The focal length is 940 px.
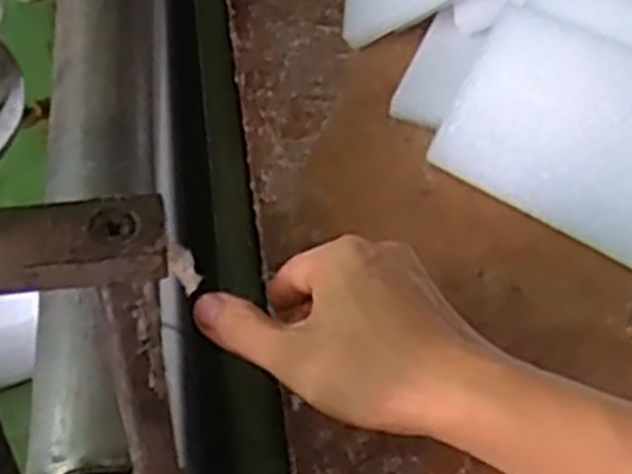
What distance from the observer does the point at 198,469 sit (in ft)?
1.537

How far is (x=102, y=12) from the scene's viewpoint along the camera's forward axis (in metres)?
0.508

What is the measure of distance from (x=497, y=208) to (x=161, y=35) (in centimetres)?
27.7

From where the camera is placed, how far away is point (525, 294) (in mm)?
523

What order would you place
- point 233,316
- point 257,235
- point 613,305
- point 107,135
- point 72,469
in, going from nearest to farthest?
point 72,469, point 233,316, point 107,135, point 613,305, point 257,235

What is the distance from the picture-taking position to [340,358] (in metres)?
0.373

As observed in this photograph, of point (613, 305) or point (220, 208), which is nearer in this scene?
point (613, 305)

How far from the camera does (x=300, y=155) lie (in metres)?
0.596

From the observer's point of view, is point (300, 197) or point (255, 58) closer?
point (300, 197)

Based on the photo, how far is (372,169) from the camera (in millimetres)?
592

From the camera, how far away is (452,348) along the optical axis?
0.358 meters

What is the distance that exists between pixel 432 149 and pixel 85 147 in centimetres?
22.3

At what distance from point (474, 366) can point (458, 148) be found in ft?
0.780

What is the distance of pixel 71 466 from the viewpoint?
1.119 ft

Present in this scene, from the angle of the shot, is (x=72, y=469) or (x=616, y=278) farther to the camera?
(x=616, y=278)

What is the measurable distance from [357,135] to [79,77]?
0.644 feet

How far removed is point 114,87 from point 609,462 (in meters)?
0.292

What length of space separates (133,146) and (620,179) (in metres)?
0.265

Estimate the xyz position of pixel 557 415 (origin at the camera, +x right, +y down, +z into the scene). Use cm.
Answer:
(8.5, 6.3, 32.9)

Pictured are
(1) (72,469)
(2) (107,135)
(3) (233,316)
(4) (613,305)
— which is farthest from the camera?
(4) (613,305)

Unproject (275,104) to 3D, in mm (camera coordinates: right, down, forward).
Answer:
(-27, -89, 627)

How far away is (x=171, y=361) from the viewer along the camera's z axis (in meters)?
0.488

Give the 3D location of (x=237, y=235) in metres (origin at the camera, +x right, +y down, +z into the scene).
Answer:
(-0.047, -0.001, 0.572)
